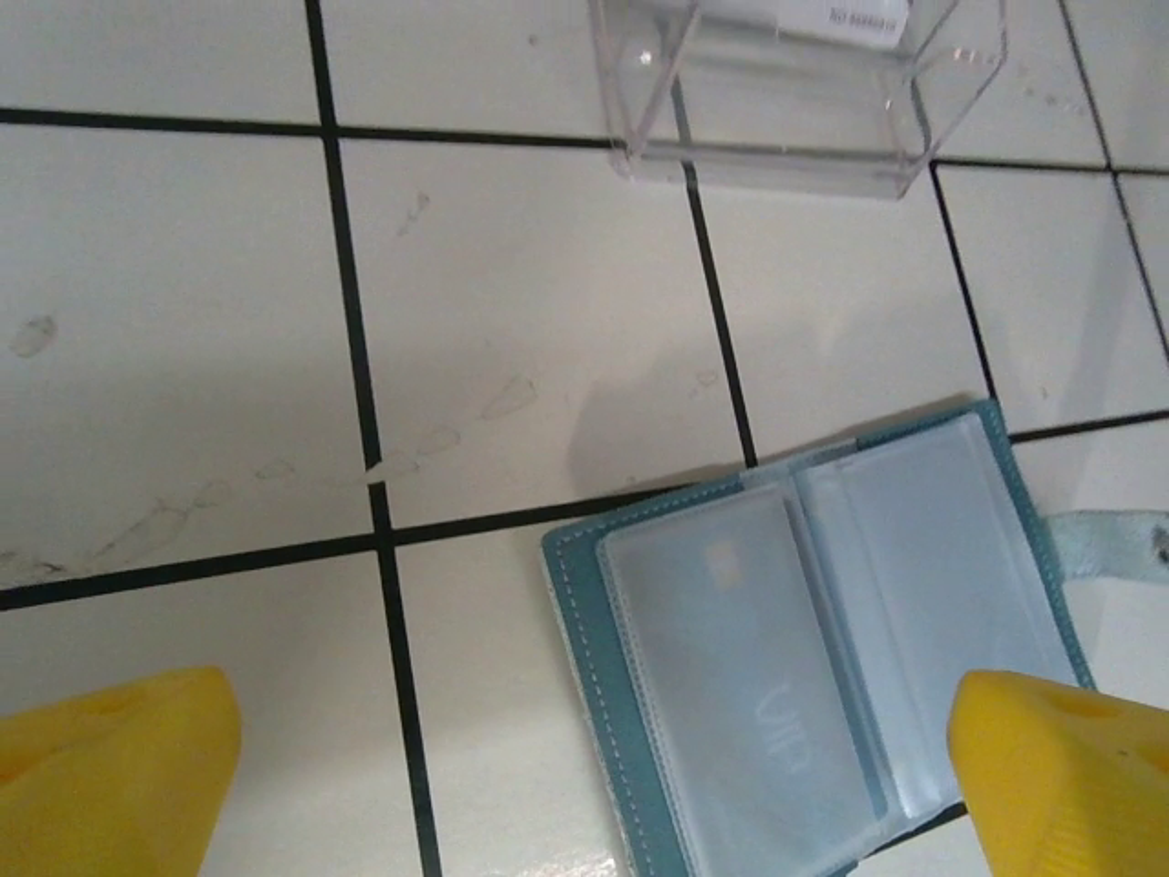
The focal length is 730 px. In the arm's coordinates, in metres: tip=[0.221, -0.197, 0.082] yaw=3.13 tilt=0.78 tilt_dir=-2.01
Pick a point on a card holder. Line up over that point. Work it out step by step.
Card holder: pixel (821, 642)
Where the gripper would land: (461, 668)
Gap right in the picture ≈ 0.091 m
Gap up in the picture ≈ 0.005 m
Picture right, in the arm's axes = (cos(yaw), sin(yaw)) = (cos(3.13), sin(3.13)) = (-1.000, 0.012)
Picture up, in the arm's axes = (-sin(yaw), cos(yaw)) = (-0.012, -1.000)
Move = gap right × picture right + gap up × picture up = 0.091 × (-1.000, 0.012) + 0.005 × (-0.012, -1.000) = (-0.091, -0.004) m
New position = tip + move = (0.221, -0.197) + (-0.091, -0.004) = (0.130, -0.201) m
Distance to move = √((-0.091)² + (-0.004)²) = 0.091 m
Lined up before moving (within 0.02 m)? 0.091 ≥ 0.02, so no
